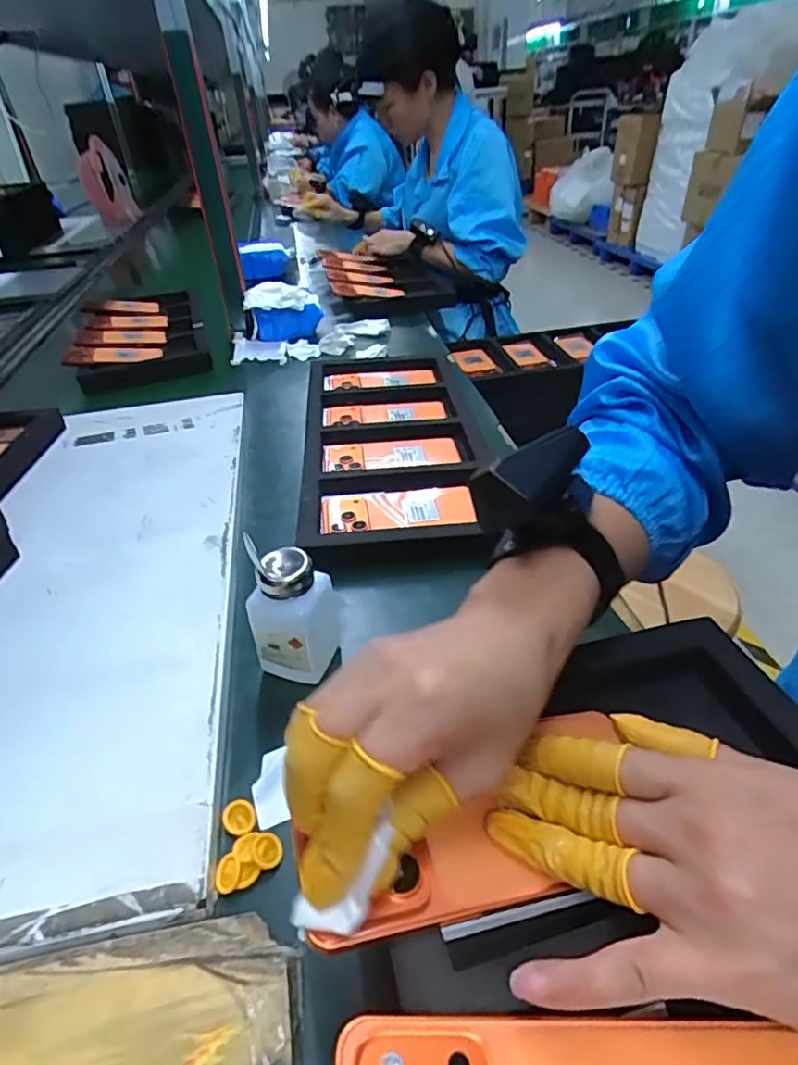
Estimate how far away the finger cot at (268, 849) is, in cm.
35.2
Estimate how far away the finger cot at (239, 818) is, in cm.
37.1
